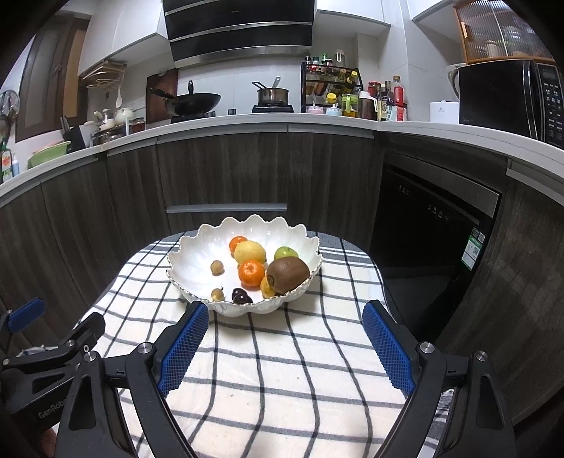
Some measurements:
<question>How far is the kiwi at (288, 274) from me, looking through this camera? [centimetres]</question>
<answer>roughly 30.2 centimetres</answer>
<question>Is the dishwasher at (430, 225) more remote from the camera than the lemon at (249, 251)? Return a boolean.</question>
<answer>true</answer>
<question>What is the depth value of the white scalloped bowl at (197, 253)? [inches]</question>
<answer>roughly 17.2 inches</answer>
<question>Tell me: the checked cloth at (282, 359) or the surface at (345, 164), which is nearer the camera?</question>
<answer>the checked cloth at (282, 359)</answer>
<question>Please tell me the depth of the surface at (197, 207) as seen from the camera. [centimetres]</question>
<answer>roughly 94.7 centimetres</answer>
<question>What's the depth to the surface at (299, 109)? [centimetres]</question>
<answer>roughly 121.1 centimetres</answer>
